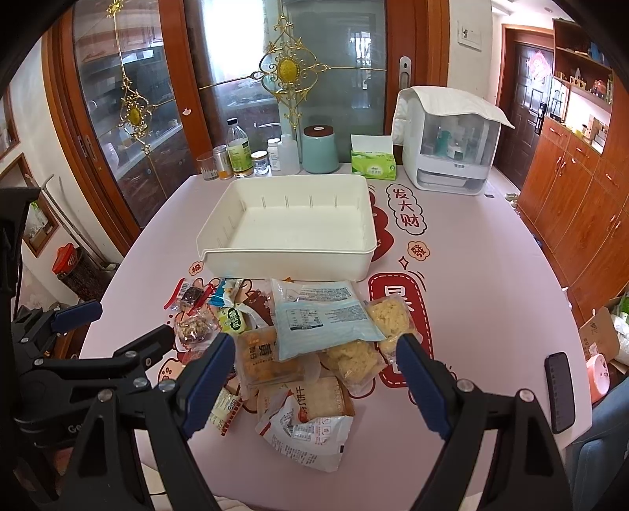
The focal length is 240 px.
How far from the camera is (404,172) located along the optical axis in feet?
2.204

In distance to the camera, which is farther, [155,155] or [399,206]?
[155,155]

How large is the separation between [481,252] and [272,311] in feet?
1.502

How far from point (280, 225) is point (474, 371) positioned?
19.08 inches

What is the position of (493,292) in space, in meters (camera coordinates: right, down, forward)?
(0.351, 0.043, 0.378)

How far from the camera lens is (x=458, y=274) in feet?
1.354

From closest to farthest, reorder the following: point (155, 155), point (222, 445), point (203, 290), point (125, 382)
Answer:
point (125, 382)
point (222, 445)
point (203, 290)
point (155, 155)

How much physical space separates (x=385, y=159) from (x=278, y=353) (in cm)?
58.5

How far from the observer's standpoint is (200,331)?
1.134ft

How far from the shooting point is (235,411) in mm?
273

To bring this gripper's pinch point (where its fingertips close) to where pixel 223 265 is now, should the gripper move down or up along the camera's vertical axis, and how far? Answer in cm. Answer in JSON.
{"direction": "up", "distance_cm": 4.6}

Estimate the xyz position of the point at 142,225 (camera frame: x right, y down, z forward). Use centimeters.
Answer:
(-95.3, -24.8, 105.5)

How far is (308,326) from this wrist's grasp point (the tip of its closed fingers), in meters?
0.165

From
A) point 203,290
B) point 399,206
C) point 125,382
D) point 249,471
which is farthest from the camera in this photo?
point 399,206

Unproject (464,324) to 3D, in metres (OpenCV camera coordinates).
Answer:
(0.253, 0.092, 0.345)

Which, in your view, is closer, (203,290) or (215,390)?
(215,390)

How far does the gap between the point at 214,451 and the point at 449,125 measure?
0.812 metres

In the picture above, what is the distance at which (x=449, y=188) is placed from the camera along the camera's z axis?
1.922 ft

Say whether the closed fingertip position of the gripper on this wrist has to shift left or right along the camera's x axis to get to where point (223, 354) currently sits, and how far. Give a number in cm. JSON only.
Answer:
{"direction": "left", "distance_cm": 4.3}

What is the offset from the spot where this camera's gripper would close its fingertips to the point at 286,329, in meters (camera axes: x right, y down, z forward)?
(-0.036, 0.034, 0.152)

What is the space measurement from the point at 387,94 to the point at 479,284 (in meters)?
0.590

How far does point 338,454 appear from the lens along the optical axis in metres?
0.219

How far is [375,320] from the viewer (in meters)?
0.338

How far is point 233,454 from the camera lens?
0.242m

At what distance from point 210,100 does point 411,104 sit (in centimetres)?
61.7

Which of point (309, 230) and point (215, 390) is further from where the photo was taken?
point (309, 230)

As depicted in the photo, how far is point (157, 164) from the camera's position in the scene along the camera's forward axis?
79.0cm
